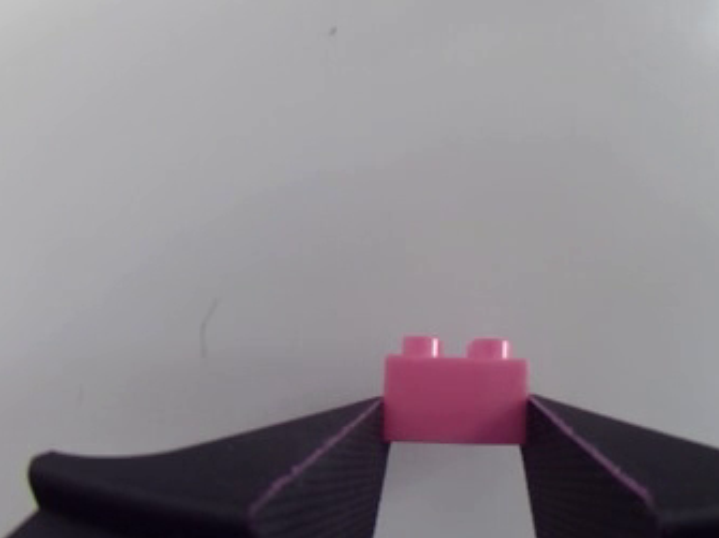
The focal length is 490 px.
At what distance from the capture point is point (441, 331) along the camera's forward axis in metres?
0.146

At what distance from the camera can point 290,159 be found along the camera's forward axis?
6.51 inches

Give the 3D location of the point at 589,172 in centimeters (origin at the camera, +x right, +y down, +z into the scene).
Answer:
(7.6, -3.3, 14.8)

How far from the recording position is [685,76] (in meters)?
0.150

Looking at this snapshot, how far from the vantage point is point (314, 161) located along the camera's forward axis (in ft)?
0.537

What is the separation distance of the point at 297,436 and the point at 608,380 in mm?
105

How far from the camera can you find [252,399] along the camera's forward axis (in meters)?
0.152

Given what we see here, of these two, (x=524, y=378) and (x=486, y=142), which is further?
(x=486, y=142)

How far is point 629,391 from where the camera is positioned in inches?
5.23

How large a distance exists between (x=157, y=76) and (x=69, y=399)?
0.440ft

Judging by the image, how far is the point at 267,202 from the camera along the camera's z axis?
0.163m

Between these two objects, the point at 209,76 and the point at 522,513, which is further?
the point at 209,76

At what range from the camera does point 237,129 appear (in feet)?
0.563

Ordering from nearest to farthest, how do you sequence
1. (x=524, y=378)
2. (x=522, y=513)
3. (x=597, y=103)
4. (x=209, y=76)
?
(x=524, y=378), (x=522, y=513), (x=597, y=103), (x=209, y=76)

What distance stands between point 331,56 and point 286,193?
0.056 m

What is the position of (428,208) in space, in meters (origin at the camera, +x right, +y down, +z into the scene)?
(0.022, -0.019, 0.154)

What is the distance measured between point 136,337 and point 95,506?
0.125 m

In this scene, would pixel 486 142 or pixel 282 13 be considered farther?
pixel 282 13

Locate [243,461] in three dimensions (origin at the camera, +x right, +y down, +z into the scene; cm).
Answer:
(-1.7, 2.7, 6.3)

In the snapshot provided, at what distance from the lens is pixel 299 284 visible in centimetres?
15.6

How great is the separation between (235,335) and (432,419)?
0.267 ft

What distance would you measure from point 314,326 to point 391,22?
11.7 cm

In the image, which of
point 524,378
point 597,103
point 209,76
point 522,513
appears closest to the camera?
point 524,378
